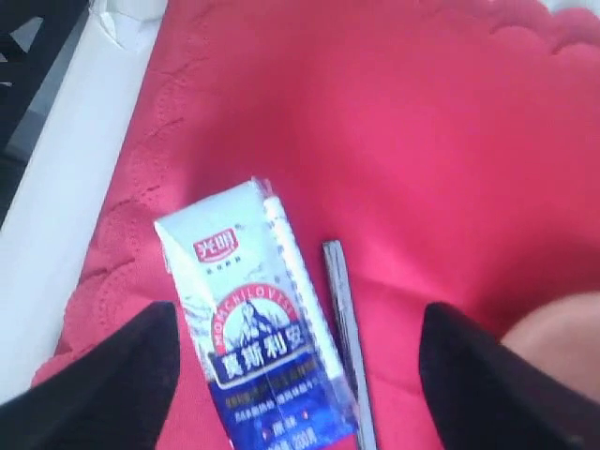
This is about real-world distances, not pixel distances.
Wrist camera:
**Question:** Measure how far point 481,289 and point 432,187 are from each other. No need to be exact.
**Answer:** Approx. 6 cm.

**Question:** Depth estimate for point 481,289, please. No need to be exact.
**Answer:** Approx. 23 cm.

**Question:** Give the 3D distance separating point 75,426 and point 156,198. No need to be exact.
**Answer:** Approx. 17 cm.

**Question:** Give the 3D distance separating point 326,93 and point 146,405. No need to be exact.
**Answer:** Approx. 19 cm.

**Question:** Please report the distance between the lens and point 432,187. No need to be exact.
**Answer:** Approx. 25 cm.

